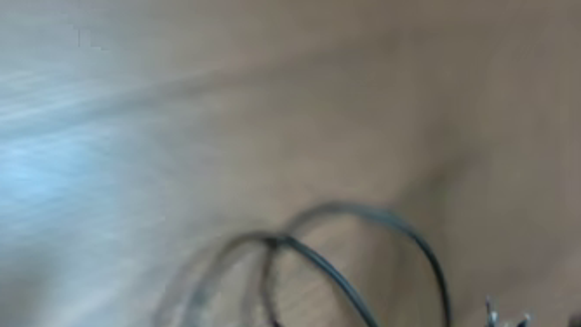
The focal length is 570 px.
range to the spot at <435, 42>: 43.0 cm
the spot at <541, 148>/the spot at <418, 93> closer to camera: The spot at <418, 93>
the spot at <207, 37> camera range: 32.1 cm
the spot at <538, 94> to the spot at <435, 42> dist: 12.5 cm
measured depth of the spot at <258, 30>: 34.1 cm
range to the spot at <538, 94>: 49.8 cm
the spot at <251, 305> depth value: 32.5 cm
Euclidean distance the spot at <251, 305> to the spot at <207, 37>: 15.6 cm
